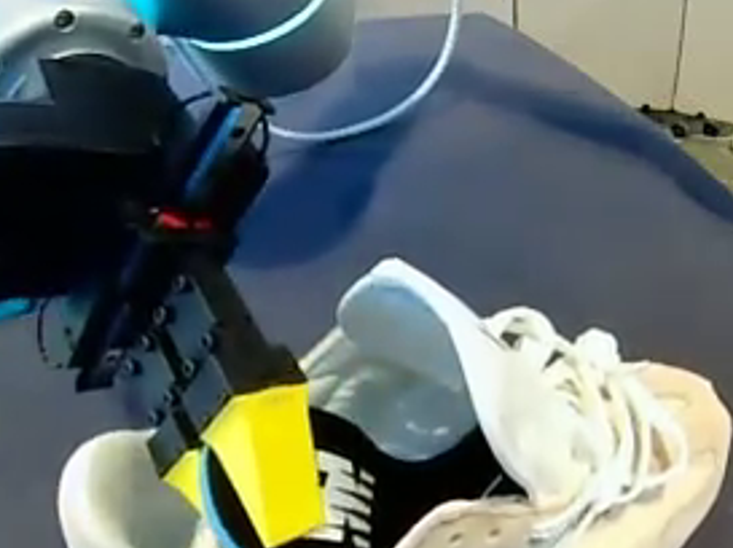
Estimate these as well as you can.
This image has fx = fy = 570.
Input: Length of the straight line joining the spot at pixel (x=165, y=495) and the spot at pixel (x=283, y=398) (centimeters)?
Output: Roughly 6.9 cm
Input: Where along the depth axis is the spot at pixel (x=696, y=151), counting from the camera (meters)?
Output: Roughly 2.281 m
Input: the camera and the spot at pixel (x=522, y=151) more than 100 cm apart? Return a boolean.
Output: False
